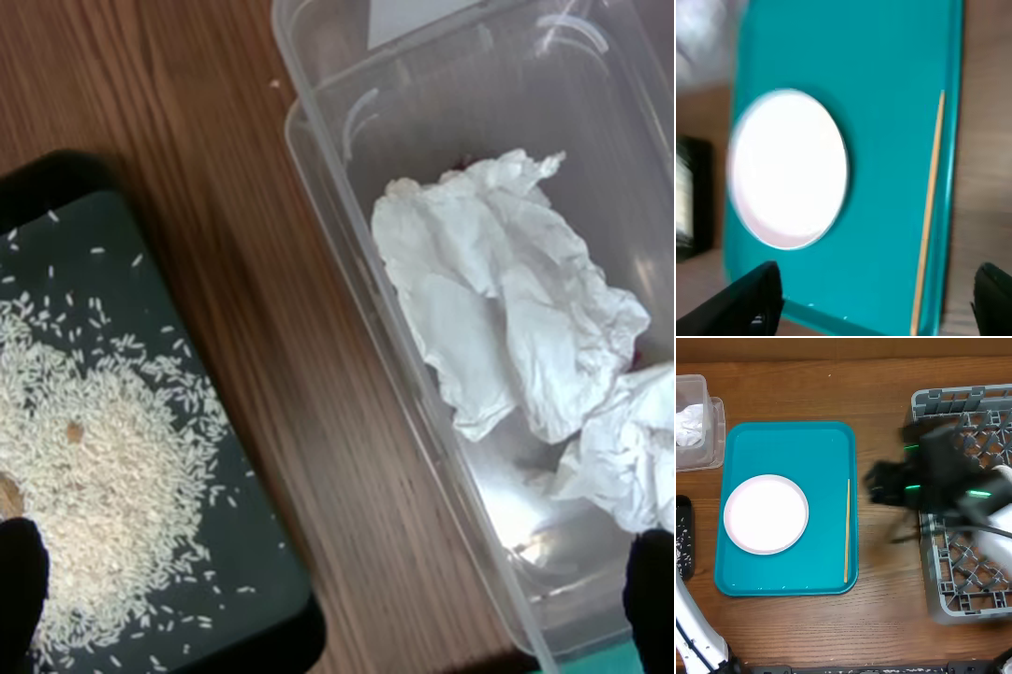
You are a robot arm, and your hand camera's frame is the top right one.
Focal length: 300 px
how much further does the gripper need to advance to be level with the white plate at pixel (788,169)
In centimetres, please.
27
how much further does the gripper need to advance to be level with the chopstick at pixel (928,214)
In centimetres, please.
18
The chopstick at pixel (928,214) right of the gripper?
Yes
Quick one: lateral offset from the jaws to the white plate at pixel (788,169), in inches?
4 to the left
